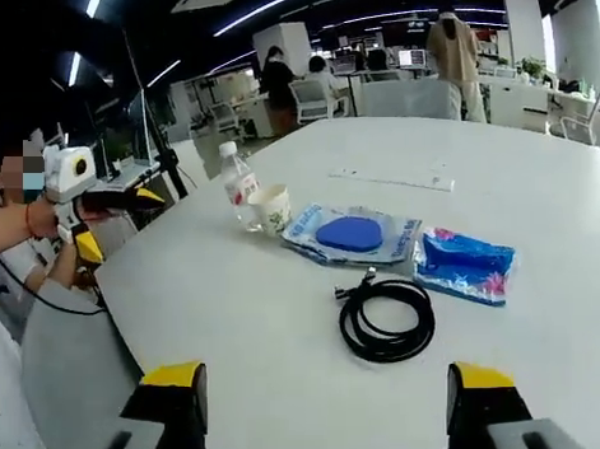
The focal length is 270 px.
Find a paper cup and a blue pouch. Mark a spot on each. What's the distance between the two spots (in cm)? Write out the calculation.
Paper cup: at (269, 202), depth ≈ 42.8 cm
Blue pouch: at (461, 266), depth ≈ 31.7 cm
Gap in the image plane ≈ 28.4 cm
Depth gap = 42.8 − 31.7 = 11.1 cm
Total distance = √(gap in the image plane² + depth gap²) = √(28.4² + 11.1²) = 30.5 cm
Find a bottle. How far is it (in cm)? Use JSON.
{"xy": [240, 181], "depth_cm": 44.5}
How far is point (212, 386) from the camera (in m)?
0.270
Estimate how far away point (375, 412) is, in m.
0.217
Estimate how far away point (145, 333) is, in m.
0.354
